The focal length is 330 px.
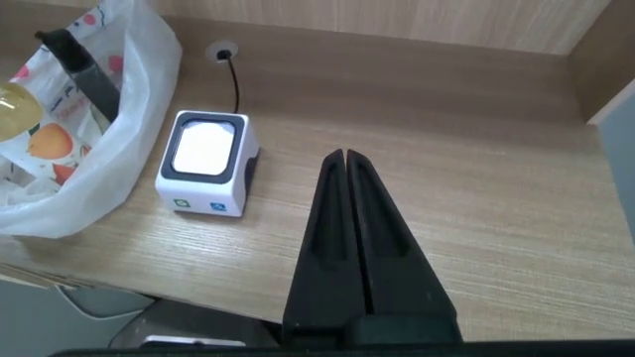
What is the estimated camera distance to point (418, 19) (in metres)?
0.509

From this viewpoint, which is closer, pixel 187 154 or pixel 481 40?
pixel 187 154

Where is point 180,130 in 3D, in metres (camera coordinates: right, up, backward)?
(-0.159, 0.055, -0.378)

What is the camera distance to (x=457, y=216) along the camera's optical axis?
39.2 cm

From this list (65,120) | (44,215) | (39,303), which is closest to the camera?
(44,215)

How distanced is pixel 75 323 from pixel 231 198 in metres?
0.964

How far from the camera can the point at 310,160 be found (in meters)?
0.425

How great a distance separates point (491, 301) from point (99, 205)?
461 millimetres

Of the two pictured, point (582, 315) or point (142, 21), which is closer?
point (582, 315)

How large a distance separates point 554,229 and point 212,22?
0.612 m

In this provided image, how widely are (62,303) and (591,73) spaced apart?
4.566 ft

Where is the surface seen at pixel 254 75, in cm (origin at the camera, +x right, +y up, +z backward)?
(-9.6, 15.8, -50.4)

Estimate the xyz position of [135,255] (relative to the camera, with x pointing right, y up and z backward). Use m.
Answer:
(-0.203, -0.088, -0.362)

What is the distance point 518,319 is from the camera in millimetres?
340

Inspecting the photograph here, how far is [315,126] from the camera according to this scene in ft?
1.491

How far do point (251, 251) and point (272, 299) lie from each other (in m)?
0.059

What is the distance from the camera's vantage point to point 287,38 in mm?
547

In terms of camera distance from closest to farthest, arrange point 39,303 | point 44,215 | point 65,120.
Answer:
point 44,215
point 65,120
point 39,303

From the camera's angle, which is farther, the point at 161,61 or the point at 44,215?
the point at 161,61

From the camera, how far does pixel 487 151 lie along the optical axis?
439 mm

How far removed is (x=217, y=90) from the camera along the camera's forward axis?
488 mm

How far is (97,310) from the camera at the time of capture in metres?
0.970

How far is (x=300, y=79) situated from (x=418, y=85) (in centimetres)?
18.2
